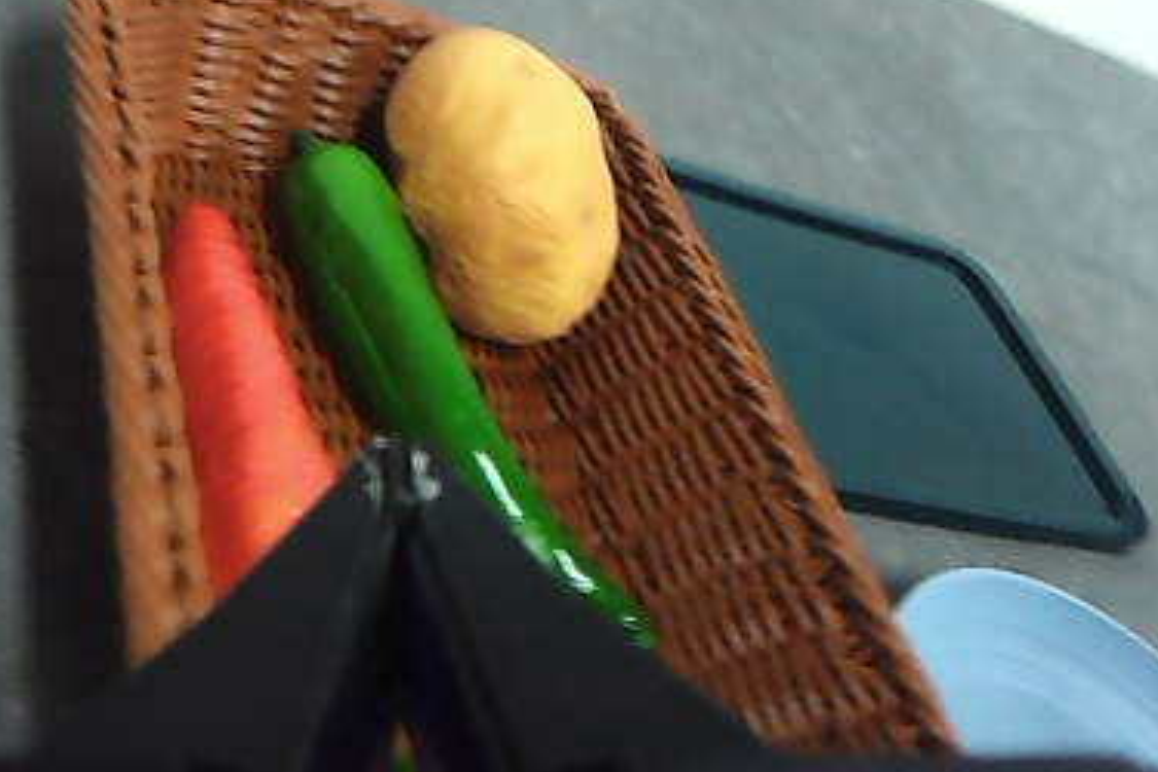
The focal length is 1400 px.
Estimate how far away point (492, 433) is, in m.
0.35
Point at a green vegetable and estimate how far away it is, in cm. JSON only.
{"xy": [409, 338], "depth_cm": 35.5}
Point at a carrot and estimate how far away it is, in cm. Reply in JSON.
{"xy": [245, 430], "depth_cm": 29.6}
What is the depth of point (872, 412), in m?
0.52
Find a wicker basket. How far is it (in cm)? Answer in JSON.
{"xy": [177, 54], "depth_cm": 39.7}
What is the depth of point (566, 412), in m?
0.41
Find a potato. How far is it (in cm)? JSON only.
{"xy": [501, 183], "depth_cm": 37.8}
